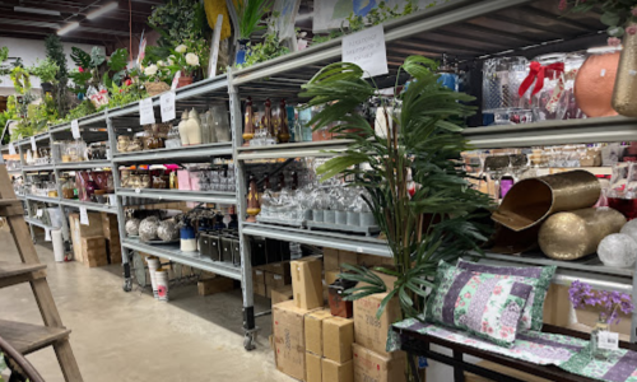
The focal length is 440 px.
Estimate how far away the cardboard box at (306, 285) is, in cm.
267.6
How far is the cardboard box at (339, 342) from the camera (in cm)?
241.0
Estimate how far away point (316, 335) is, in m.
2.526
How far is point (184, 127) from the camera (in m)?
3.631
